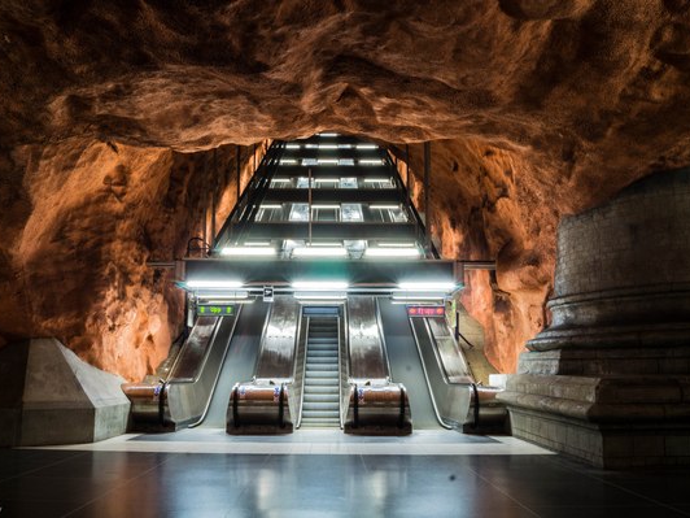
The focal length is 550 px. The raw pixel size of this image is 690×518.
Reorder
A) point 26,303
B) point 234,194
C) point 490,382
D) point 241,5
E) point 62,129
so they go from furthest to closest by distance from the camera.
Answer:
point 234,194 > point 490,382 > point 26,303 > point 62,129 > point 241,5

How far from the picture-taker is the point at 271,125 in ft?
22.4

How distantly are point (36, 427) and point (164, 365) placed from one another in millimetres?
5165

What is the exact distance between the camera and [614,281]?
658 cm

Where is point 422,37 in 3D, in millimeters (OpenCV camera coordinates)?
(695, -2002, 4946)

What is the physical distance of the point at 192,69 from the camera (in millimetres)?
5222

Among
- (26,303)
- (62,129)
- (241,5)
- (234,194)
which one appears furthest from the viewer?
(234,194)

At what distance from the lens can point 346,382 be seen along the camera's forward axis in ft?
34.6

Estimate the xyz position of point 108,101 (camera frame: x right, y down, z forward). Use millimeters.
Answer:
(-2516, -1668, 5717)

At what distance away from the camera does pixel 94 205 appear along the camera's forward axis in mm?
8274

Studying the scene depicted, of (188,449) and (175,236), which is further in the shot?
(175,236)

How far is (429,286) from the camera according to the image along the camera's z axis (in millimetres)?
10195

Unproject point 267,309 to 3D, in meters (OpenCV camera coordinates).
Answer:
(-2.03, 1.33, 14.25)

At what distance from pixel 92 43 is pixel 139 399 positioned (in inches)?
234

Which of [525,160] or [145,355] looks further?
[145,355]

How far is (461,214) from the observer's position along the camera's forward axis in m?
13.8

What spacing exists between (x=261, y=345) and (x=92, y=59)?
7.91 m

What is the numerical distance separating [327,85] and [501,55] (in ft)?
5.97

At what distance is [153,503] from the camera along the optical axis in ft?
13.2

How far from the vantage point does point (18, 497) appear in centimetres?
410

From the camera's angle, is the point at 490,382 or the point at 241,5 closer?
the point at 241,5

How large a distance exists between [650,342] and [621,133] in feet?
7.59

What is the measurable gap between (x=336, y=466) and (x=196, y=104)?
4242 mm
